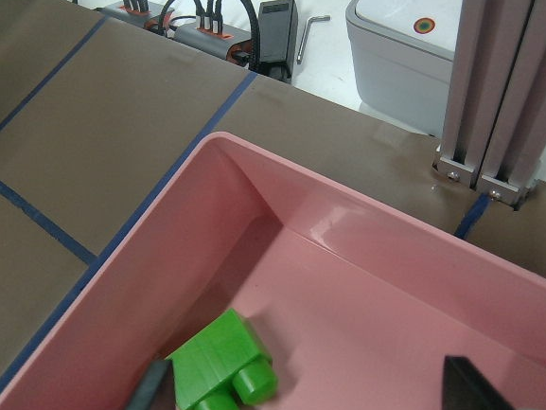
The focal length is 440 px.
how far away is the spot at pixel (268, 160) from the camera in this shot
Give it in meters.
0.268m.
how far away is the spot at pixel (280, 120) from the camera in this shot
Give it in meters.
0.409m.
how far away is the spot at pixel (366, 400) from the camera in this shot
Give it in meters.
0.283m.
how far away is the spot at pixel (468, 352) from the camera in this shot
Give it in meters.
0.280m.
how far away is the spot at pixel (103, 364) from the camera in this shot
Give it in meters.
0.291m.
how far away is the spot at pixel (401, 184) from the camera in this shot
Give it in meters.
0.348m.
